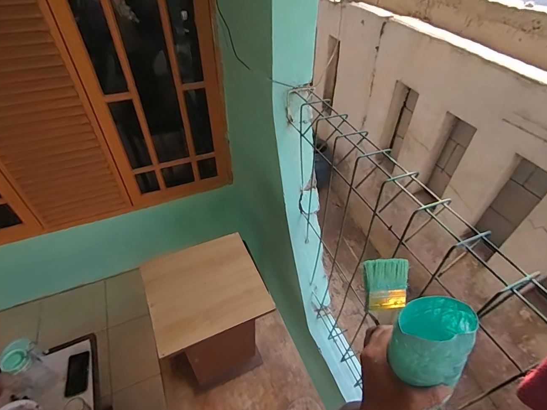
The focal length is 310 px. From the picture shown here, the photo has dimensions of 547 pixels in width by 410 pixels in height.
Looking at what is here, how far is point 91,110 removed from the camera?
1.557m

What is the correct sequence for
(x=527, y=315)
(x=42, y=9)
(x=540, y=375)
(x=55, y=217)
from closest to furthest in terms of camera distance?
(x=540, y=375) → (x=42, y=9) → (x=527, y=315) → (x=55, y=217)

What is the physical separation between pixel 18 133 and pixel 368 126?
2170mm

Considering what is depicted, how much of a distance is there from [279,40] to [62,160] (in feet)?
4.893

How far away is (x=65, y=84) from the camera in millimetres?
1524

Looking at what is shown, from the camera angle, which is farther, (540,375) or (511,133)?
(511,133)

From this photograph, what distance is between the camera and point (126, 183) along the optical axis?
185.6 cm

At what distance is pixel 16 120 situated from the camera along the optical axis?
60.31 inches

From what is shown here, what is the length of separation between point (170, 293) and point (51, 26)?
1.230 meters

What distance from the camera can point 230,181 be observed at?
215.0 centimetres

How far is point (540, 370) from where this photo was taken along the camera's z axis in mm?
458

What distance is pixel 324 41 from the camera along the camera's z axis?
259.7 cm

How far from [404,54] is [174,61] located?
1.341 m

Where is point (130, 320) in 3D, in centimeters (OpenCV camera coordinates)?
(-105.3, 84.6, 229.8)

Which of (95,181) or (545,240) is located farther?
(95,181)

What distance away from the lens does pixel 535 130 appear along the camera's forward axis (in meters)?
1.359

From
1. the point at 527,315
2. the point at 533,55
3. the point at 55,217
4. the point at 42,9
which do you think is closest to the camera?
the point at 42,9

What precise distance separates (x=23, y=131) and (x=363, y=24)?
84.03 inches

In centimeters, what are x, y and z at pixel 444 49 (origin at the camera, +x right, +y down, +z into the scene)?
(89.0, -81.2, 159.7)

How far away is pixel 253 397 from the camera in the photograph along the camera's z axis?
3.696 feet

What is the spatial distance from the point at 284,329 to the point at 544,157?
1379 millimetres

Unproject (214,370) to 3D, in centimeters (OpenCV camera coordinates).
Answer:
(-21.6, 60.5, 113.4)

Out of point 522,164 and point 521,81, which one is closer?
point 521,81
